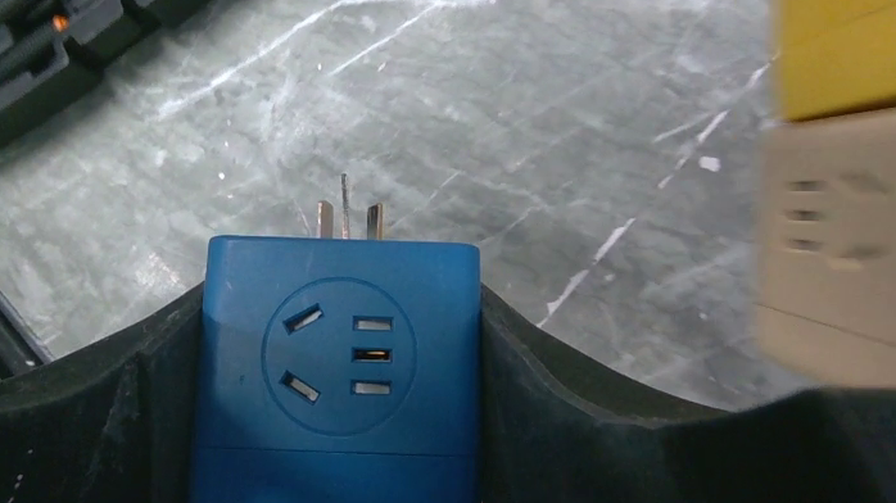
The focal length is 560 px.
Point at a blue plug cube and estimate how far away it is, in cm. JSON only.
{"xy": [335, 415], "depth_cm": 11.0}
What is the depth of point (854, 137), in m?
0.10
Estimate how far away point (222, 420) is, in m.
0.11
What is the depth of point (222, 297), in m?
0.12
